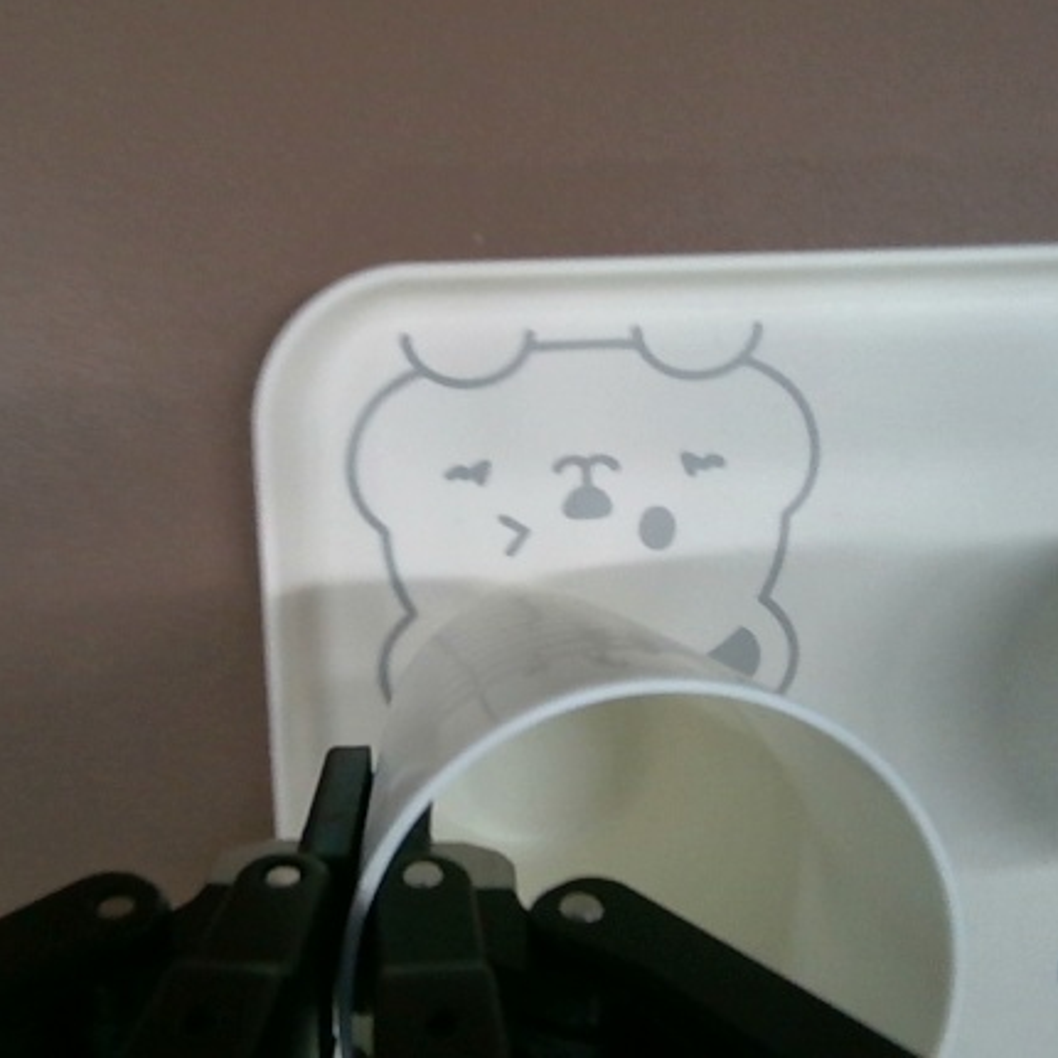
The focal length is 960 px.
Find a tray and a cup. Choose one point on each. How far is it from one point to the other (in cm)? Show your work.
Tray: pixel (906, 481), depth ≈ 21.4 cm
Cup: pixel (567, 739), depth ≈ 20.8 cm
Gap across the image ≈ 9.6 cm
Depth gap = 21.4 - 20.8 = 0.6 cm
Distance = sqrt(gap across the image^2 + depth gap^2) = sqrt(9.6^2 + 0.6^2) = 9.6 cm
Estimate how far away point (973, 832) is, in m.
0.223
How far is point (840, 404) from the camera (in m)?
0.212
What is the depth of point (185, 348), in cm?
20.8
